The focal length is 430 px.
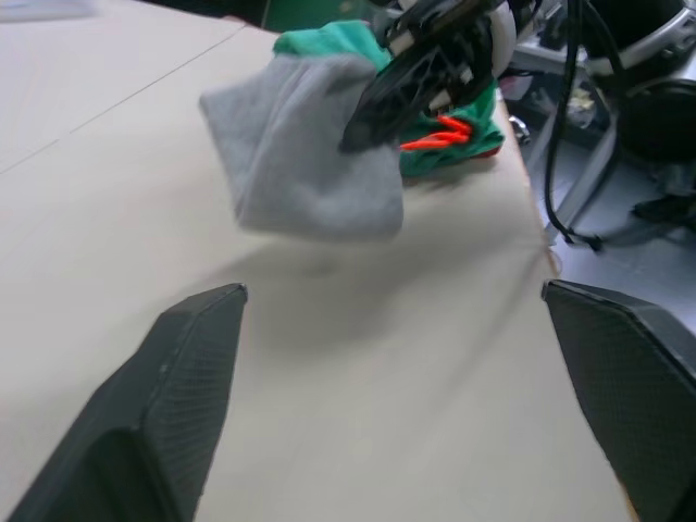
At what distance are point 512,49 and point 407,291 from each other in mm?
144

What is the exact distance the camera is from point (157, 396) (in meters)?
0.057

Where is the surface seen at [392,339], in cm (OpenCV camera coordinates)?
(2.1, 3.8, 20.5)

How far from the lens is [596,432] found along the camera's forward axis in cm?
7.8

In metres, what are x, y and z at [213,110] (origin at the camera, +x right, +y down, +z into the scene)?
(-0.063, -0.071, 0.201)

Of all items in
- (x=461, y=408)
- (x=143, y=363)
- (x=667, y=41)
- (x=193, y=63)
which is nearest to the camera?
(x=143, y=363)

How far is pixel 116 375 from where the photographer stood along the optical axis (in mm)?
61

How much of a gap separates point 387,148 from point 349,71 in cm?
4.1

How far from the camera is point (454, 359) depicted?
203 mm

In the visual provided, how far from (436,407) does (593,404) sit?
109 mm

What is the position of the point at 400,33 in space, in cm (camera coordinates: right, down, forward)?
(2.6, -11.3, 21.2)

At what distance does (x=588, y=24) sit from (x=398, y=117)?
0.180 m

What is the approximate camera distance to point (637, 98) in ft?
0.949

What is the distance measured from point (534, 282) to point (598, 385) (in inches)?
7.76

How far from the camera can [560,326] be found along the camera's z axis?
9.3cm

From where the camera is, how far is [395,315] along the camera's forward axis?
21.7 cm

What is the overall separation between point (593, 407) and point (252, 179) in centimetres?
14.6

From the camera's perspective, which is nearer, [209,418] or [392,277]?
[209,418]

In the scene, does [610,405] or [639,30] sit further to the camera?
[639,30]

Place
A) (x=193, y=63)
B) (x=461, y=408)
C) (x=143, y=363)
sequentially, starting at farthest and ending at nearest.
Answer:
(x=193, y=63) → (x=461, y=408) → (x=143, y=363)

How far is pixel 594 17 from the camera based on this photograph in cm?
26.8

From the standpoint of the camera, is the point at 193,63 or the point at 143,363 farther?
the point at 193,63

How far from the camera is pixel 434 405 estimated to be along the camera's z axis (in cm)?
18.3
